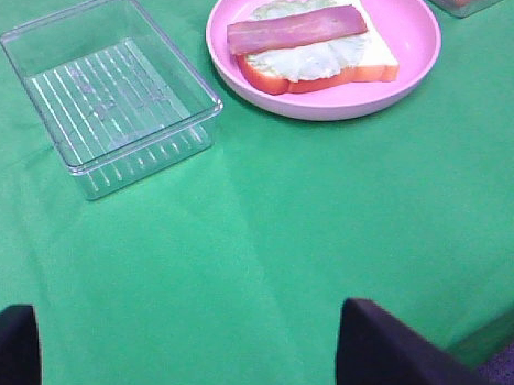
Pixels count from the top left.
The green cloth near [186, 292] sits 10.7 inches from the gripper's fingertips.
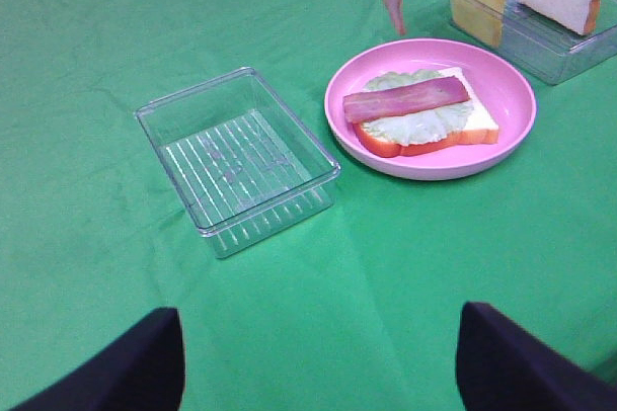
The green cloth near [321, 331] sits 10.8 inches from the gripper's fingertips.
